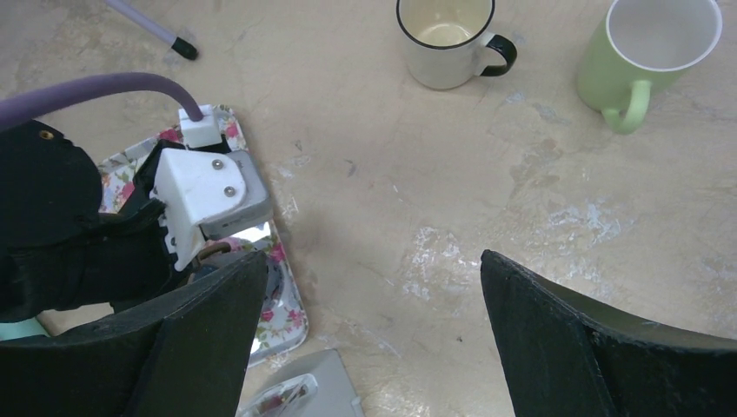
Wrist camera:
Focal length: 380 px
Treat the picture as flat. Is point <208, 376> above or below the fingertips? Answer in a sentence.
In the picture, point <208, 376> is below the fingertips.
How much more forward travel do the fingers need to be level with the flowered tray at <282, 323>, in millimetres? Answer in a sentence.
The approach depth from the fingertips to the flowered tray at <282, 323> is about 108 millimetres.
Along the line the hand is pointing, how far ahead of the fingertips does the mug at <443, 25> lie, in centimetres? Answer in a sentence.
The forward distance from the fingertips along the approach axis to the mug at <443, 25> is 37.2 centimetres.
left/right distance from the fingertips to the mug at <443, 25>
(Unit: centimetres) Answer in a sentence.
Measured left/right from the fingertips, the mug at <443, 25> sits 8.1 centimetres to the right.
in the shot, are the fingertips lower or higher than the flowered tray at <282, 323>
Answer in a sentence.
The fingertips are higher in the shot.
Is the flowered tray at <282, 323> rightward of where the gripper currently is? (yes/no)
no
